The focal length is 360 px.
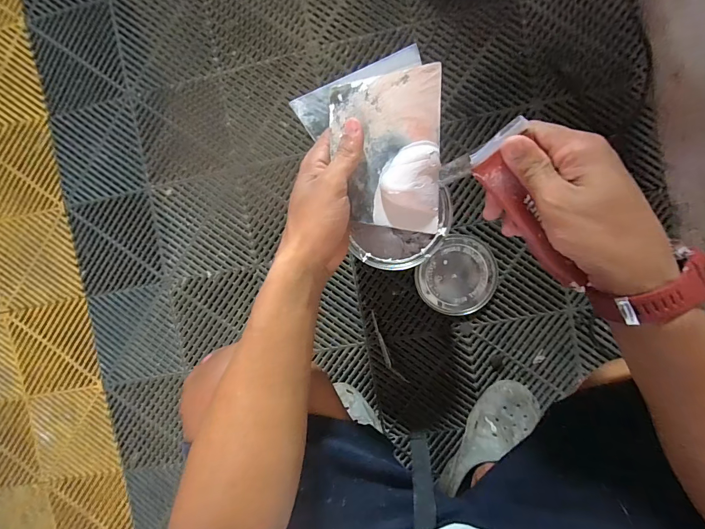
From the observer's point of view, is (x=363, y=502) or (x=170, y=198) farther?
(x=170, y=198)

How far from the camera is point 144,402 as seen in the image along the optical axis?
768mm

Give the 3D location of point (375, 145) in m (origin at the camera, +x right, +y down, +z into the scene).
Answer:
(0.021, -0.108, 0.324)

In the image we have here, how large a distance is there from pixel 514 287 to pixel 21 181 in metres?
1.06

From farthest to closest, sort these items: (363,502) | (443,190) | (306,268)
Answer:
1. (443,190)
2. (363,502)
3. (306,268)

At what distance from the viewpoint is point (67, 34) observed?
2.466ft

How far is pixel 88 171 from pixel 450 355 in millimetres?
853

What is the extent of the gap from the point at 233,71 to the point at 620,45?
0.73 meters

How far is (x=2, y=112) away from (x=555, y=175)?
1.09 metres

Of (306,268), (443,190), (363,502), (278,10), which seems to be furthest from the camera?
(278,10)

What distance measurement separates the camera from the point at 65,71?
0.76m

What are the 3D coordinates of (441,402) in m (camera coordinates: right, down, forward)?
(0.182, 0.283, 0.722)

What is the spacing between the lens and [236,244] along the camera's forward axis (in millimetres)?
742

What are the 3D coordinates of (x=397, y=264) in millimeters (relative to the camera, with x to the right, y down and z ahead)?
(64, 1, 514)

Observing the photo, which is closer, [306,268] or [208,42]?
[306,268]

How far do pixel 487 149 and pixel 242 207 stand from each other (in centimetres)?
55.9

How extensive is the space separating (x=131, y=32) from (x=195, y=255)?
18.68 inches

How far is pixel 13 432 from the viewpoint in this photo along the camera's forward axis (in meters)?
0.80

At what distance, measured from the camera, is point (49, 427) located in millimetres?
786

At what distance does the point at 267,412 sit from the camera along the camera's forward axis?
28.3 cm

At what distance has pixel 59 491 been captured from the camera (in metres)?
0.79

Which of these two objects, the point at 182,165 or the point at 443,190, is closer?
the point at 443,190

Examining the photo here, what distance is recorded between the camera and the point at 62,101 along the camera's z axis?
767 mm
